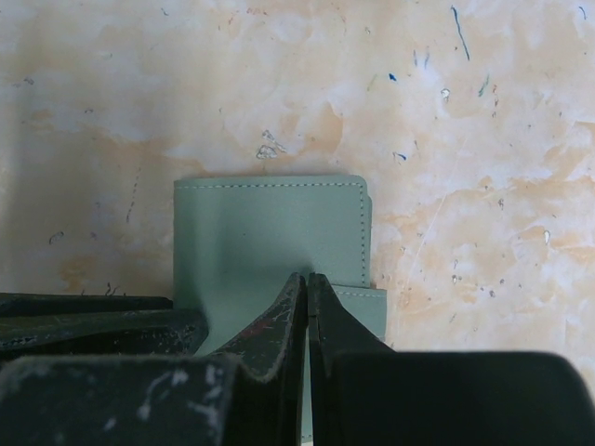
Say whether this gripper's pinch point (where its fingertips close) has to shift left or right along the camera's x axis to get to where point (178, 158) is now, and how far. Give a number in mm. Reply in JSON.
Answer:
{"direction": "left", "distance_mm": 52}

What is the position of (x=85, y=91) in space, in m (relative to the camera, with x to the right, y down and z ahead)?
(-0.079, -0.050, 0.156)

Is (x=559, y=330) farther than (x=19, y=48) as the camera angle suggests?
Yes

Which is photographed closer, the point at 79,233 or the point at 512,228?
the point at 79,233

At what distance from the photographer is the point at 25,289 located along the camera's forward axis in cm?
15.6

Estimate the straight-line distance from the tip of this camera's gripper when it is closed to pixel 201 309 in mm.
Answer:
44

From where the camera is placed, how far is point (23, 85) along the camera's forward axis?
15.3cm

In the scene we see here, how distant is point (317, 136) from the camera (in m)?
0.169

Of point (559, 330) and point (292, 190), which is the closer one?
point (292, 190)

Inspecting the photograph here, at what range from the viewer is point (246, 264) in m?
0.155

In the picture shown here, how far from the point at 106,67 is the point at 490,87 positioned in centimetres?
16.3

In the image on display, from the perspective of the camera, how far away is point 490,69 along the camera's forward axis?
0.587 feet

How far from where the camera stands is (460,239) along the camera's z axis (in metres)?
0.180

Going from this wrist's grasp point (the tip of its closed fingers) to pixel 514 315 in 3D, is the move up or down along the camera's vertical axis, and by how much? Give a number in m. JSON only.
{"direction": "down", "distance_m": 0.023}

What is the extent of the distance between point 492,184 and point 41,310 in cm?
18.2

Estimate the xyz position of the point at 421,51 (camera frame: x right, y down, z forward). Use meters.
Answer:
(0.055, -0.076, 0.174)

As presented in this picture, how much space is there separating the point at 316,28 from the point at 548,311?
172 millimetres

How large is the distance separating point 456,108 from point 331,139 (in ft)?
0.198

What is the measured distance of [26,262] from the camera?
155 mm

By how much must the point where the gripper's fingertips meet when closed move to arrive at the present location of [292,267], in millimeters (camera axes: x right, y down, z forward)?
(-7, -4, 8)

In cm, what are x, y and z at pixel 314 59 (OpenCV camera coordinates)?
(0.7, -6.8, 16.7)

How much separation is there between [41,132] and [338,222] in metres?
0.116

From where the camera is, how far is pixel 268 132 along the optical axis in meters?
0.166

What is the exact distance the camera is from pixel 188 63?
0.160m

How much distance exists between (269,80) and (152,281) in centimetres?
9.3
